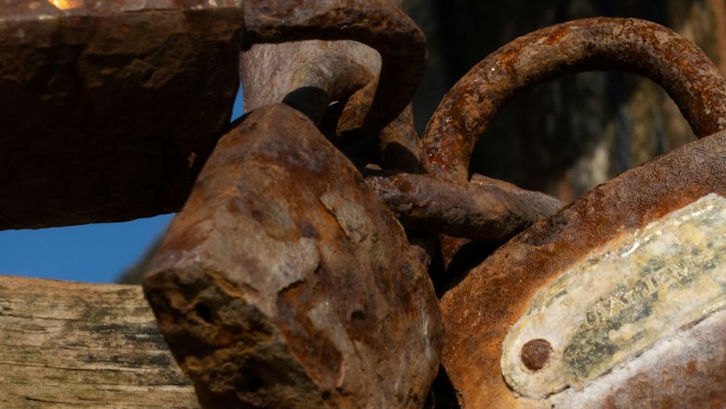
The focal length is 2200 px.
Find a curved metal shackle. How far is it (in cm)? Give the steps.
Pixel: (576, 58)
Endpoints: (435, 111), (709, 61)
Apparent size = sqrt((709 - 435)^2 + (111 - 61)^2) = 279 px
True size: about 4.3 cm
Depth = focal length * true size / apparent size = 2200 * 4.3 / 279 = 33.9 cm
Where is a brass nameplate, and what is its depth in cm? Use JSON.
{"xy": [647, 289], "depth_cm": 29.8}
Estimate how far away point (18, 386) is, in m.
0.342
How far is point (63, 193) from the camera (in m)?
0.280
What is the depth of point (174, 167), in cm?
28.3
